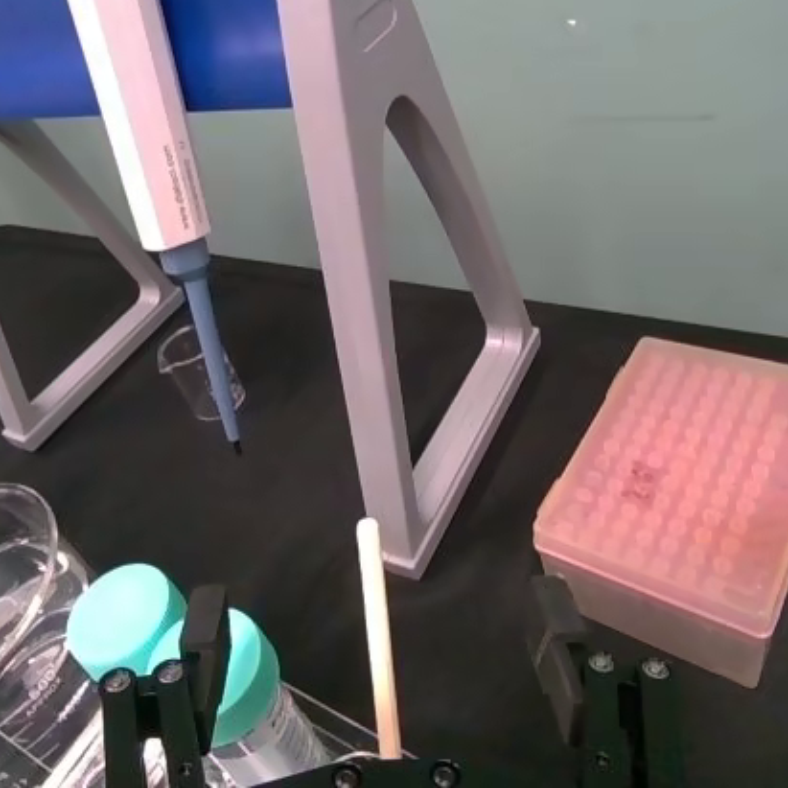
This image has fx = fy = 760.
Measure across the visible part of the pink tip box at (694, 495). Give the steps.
Actual span ≈ 12.3 cm
Edge pixels: (630, 632), (759, 360)
Span in the image = √((759 − 630)² + (632 − 360)²) = 301 px
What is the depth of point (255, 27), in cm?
26.1
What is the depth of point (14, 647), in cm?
24.6
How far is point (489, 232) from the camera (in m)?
0.362
